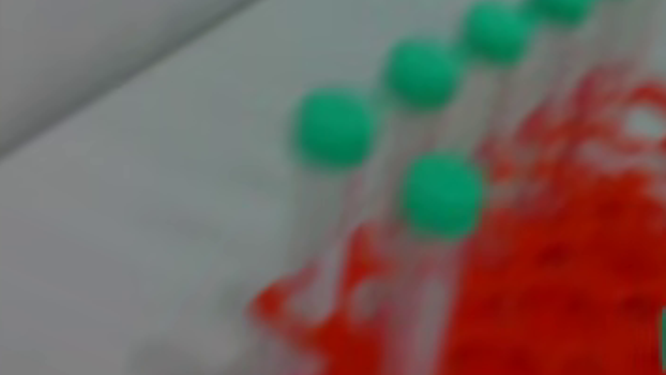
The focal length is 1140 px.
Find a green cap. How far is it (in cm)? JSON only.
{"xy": [441, 201], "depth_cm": 26.3}
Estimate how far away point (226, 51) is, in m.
0.468
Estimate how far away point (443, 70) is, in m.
0.294
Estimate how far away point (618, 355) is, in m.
0.346
